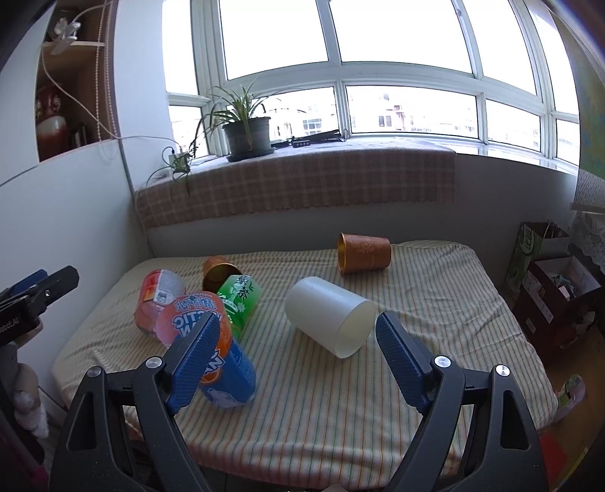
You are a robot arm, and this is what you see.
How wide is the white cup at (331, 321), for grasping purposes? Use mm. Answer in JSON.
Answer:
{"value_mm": 67}
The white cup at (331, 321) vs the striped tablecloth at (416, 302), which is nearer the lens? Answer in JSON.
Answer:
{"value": "white cup"}
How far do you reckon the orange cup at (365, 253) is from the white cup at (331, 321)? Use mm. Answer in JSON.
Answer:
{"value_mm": 171}
